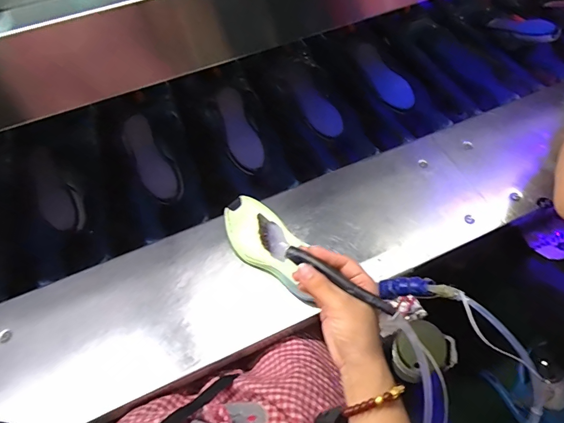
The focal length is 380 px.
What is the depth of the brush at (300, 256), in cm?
38.8
